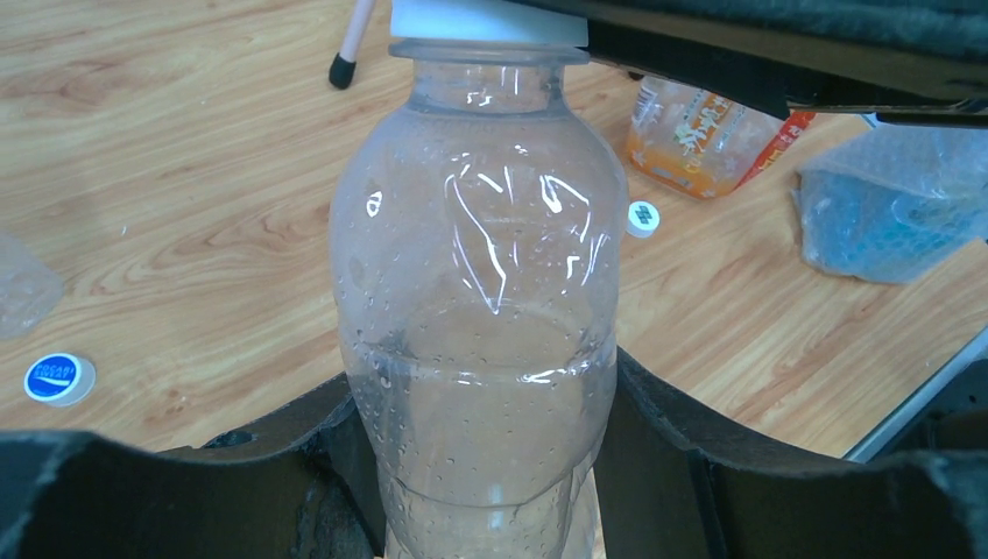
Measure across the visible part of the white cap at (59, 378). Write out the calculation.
Real span ~ 3.0 cm
Endpoints: (52, 404), (67, 354)
Apparent span = sqrt((67 - 52)**2 + (404 - 354)**2) = 52 px
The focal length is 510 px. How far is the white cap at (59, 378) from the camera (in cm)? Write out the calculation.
Depth = focal length * real span / apparent span = 510 * 3.0 / 52 = 29.4 cm
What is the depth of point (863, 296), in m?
0.44
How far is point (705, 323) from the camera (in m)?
0.41
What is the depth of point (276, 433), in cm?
7.7
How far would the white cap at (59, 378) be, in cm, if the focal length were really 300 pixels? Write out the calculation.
Depth = focal length * real span / apparent span = 300 * 3.0 / 52 = 17.3 cm
